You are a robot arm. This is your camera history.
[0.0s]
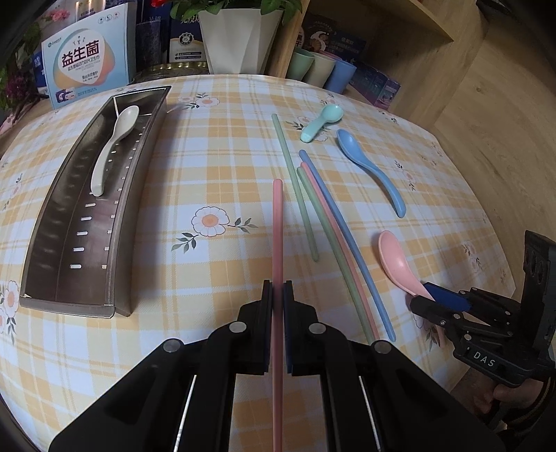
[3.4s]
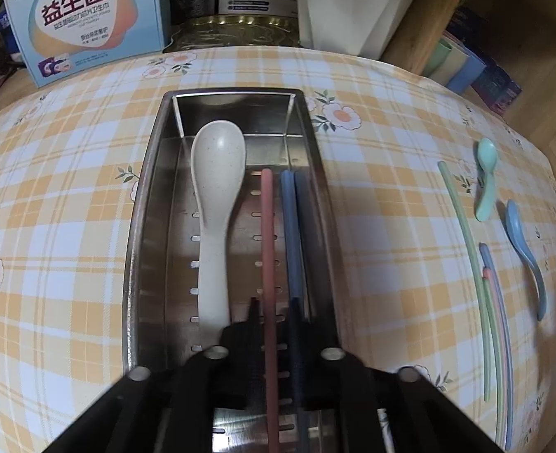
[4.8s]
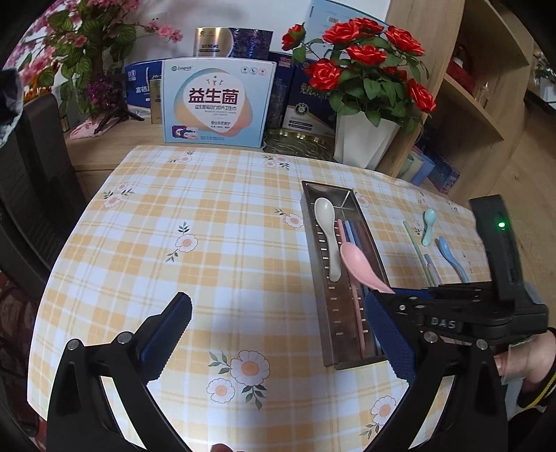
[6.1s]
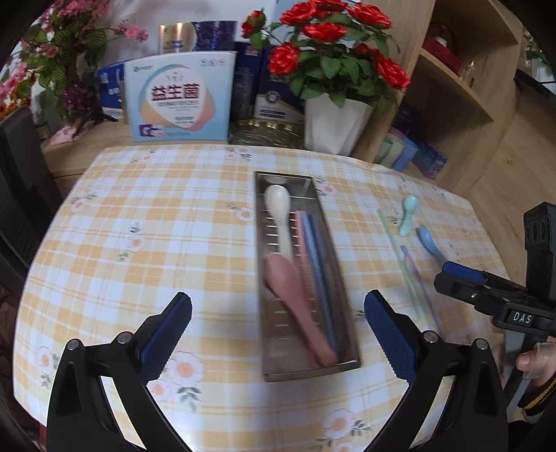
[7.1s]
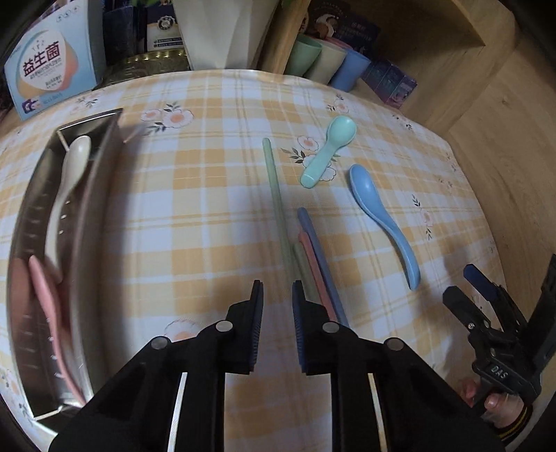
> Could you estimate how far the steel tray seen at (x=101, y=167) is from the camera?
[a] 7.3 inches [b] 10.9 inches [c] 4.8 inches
c
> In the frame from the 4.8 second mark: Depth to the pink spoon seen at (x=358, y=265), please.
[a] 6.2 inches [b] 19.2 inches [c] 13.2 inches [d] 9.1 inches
d
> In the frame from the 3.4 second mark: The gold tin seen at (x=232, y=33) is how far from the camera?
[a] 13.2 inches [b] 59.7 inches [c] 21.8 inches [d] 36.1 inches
a
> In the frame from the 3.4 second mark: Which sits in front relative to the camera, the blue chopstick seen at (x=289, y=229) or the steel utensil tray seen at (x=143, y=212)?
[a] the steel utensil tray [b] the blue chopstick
a
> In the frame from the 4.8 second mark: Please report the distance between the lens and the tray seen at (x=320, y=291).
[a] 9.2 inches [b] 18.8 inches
a
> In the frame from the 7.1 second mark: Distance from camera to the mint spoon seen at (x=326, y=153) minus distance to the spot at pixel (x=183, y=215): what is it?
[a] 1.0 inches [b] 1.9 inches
b
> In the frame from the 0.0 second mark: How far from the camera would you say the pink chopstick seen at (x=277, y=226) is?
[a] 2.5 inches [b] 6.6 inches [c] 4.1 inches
b
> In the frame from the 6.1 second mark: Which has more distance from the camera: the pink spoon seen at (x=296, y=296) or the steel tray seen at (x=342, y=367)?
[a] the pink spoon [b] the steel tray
a
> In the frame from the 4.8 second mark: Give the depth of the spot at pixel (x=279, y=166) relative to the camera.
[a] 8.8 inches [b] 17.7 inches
b
